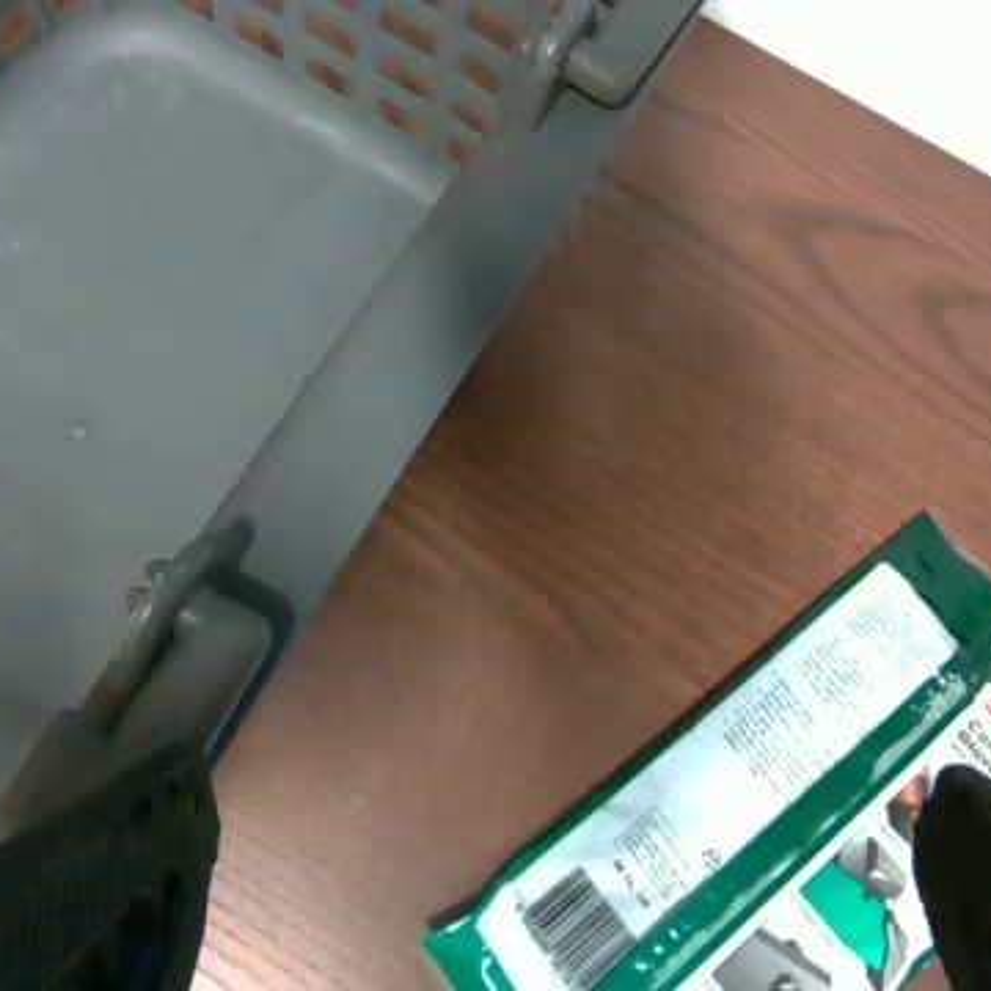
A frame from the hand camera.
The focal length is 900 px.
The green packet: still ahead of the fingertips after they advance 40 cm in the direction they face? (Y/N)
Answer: N
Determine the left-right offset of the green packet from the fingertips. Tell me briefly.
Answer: Laterally, the green packet lies away from the gripper tips by 6.7 cm right.
